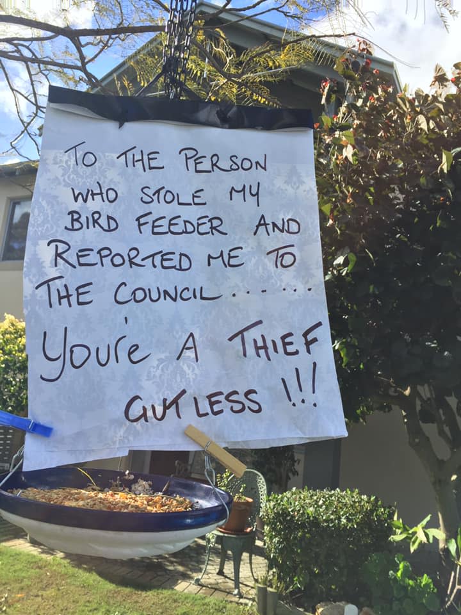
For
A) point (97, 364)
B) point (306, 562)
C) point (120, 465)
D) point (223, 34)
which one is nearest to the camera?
point (97, 364)

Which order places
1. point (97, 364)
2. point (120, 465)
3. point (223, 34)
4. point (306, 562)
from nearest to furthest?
point (97, 364), point (120, 465), point (306, 562), point (223, 34)

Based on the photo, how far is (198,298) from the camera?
4.86 feet

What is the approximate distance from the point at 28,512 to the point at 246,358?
0.65 metres

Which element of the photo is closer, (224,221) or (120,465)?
(224,221)

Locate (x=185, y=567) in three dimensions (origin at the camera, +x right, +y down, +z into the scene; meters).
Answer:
(-0.49, 2.83, 5.68)

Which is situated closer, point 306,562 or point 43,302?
point 43,302

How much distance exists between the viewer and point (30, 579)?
4.88 metres

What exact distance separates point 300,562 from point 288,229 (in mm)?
3593

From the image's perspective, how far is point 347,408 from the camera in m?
3.85

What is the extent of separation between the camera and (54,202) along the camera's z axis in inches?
58.4

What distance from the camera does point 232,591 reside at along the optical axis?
16.5 feet

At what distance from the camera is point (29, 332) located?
137cm

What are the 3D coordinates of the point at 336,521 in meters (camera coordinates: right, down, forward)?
(0.86, 1.73, 4.23)

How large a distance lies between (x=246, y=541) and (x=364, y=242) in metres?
3.49

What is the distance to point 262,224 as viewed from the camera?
5.12 ft

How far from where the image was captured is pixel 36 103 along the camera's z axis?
5270mm

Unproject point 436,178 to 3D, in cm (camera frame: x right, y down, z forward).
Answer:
(122, -77, 310)

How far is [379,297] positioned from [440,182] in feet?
2.56

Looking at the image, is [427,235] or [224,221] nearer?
[224,221]

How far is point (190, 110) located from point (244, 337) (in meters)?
0.73

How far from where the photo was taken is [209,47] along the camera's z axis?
6293mm

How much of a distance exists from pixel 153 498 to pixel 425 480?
5570 millimetres
